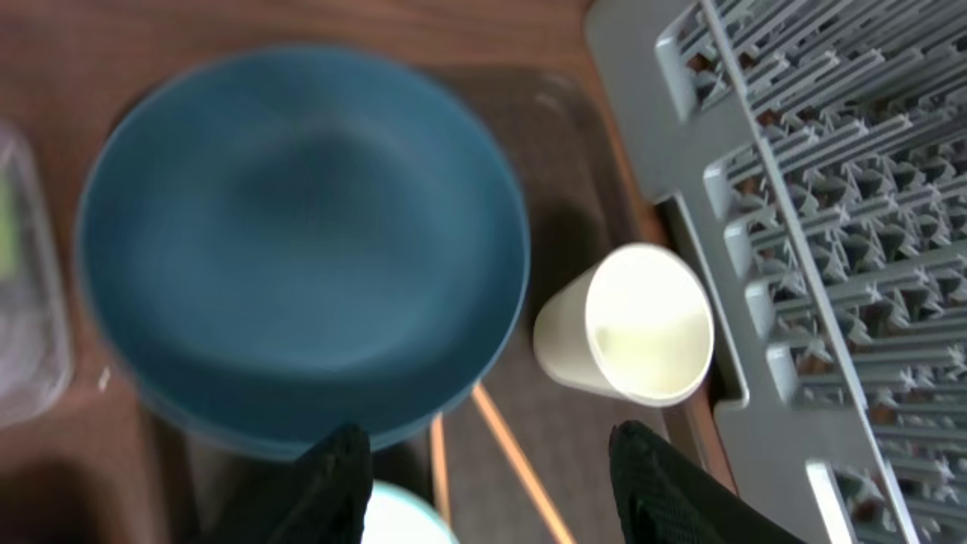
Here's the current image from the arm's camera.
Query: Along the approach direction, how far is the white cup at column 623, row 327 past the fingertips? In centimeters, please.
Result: roughly 17 cm
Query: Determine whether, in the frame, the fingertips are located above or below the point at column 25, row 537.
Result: above
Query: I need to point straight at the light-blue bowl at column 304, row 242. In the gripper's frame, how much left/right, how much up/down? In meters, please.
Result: left: 0.10 m; down: 0.03 m
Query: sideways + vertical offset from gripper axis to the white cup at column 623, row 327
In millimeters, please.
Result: right: 79 mm; down: 80 mm
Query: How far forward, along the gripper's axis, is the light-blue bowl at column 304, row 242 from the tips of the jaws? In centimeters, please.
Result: roughly 18 cm
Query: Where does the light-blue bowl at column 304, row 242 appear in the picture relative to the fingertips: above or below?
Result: above
